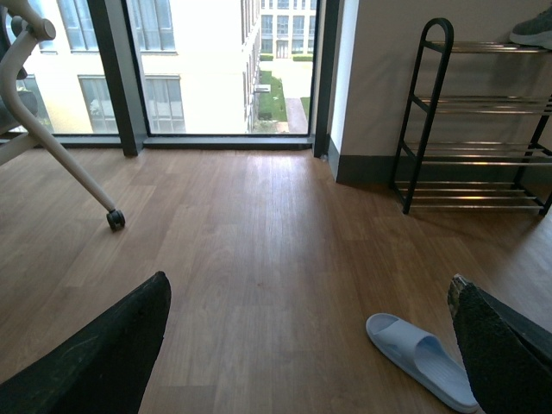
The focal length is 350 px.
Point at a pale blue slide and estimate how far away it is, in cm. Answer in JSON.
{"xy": [415, 349], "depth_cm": 59.9}
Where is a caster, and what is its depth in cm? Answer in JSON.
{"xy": [116, 219], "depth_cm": 94.7}
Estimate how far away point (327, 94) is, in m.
1.30
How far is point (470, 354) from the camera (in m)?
0.09
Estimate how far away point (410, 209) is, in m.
1.05
